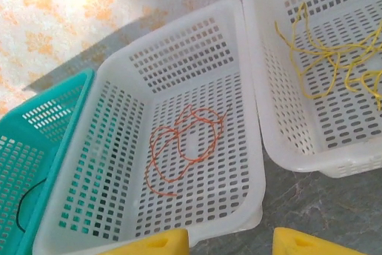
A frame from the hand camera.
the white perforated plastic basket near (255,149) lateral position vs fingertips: Right by 21 millimeters.
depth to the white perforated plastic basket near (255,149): 248 millimeters.
